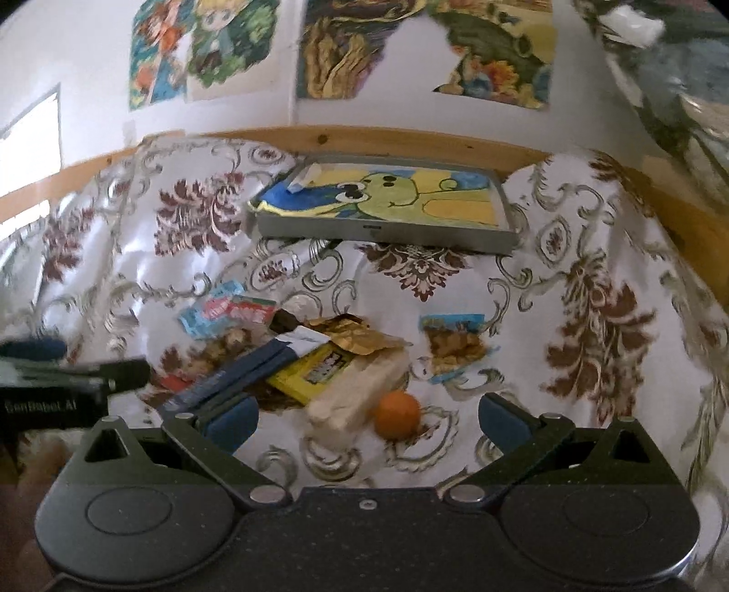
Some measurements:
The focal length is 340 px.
Quick one: depth of the spot at (361,414) in cm?

24

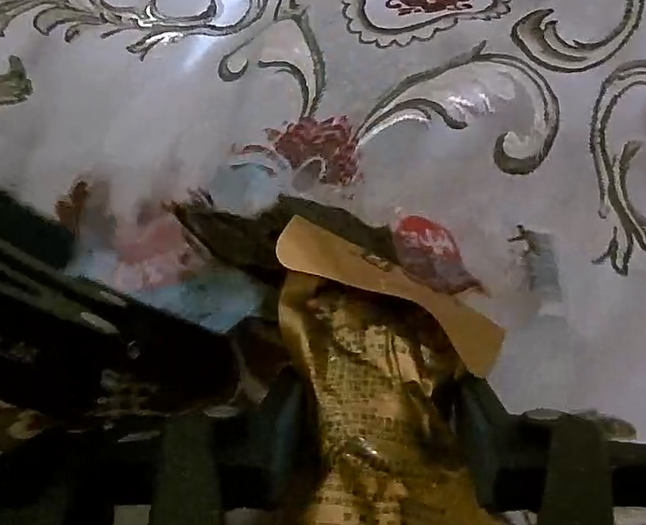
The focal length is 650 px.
Quick one: depth of the spot at (534,324) in cm?

19

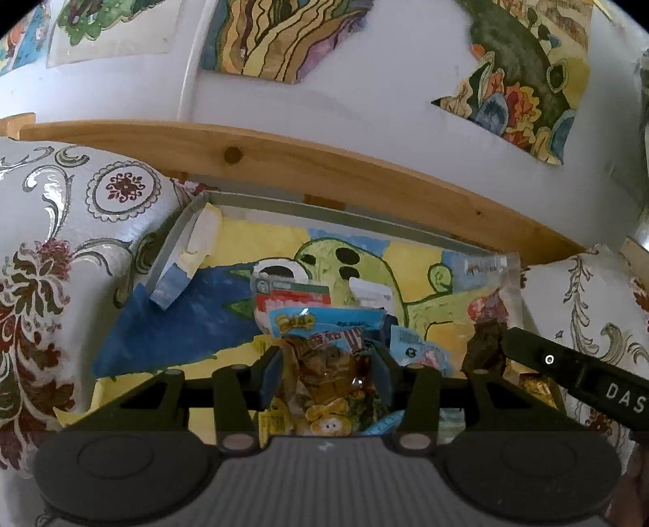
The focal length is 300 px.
Quick one: depth of the spot at (147,356) in cm?

17

